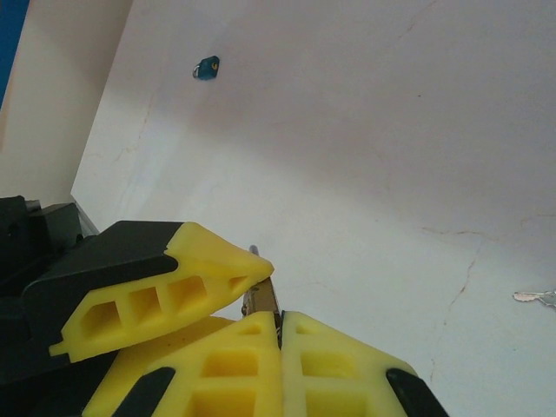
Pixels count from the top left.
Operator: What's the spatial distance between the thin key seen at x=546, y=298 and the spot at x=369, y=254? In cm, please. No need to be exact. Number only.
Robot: 10
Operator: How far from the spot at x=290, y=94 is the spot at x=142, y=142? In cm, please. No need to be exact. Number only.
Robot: 27
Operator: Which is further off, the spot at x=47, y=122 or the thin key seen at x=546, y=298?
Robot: spot at x=47, y=122
